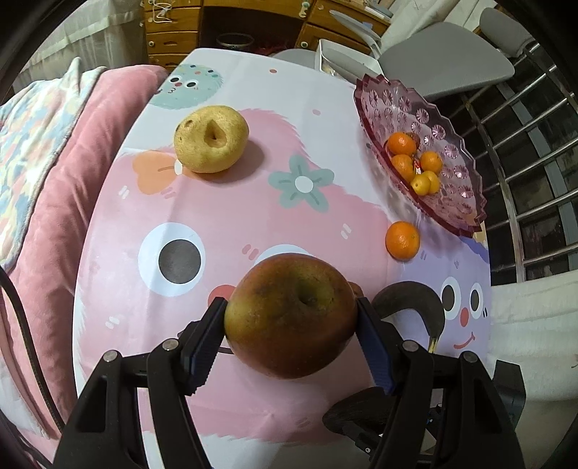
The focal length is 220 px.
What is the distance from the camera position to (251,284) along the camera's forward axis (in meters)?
0.10

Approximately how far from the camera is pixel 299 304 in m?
0.09

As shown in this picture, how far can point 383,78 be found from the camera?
0.810ft

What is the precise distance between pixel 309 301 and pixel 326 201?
0.17 meters

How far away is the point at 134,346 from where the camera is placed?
0.502 feet

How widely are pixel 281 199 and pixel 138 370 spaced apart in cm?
19.7

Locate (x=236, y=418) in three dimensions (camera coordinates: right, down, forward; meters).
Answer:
(-0.049, 0.167, 0.161)

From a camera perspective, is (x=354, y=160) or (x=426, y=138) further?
(x=426, y=138)

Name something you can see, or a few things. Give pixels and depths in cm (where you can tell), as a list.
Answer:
- loose mandarin (401, 240): 22.2 cm
- pink glass dish (459, 151)
- cartoon tablecloth (223, 223): 20.4 cm
- yellow pear-like fruit (211, 138): 17.4 cm
- reddish apple (290, 315): 8.8 cm

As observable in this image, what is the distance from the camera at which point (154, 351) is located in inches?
2.60

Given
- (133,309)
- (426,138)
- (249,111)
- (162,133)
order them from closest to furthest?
(133,309) → (162,133) → (249,111) → (426,138)

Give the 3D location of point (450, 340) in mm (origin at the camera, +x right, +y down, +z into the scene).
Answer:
(249, 146, 250)

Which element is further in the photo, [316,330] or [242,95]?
[242,95]

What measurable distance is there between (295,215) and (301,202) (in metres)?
0.02

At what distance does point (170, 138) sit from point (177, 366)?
0.24 metres

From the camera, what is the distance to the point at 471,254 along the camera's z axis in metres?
0.31

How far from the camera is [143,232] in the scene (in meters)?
0.18

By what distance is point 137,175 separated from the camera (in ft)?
0.62
